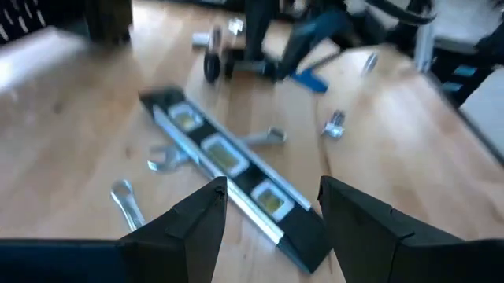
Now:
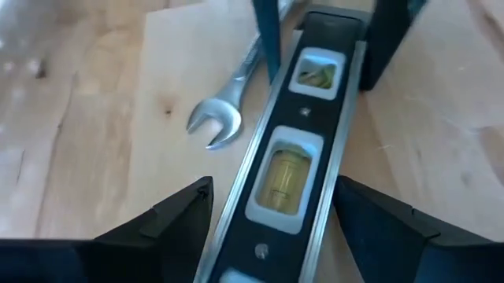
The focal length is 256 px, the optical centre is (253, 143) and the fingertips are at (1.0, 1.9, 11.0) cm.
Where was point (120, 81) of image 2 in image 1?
[106, 129]
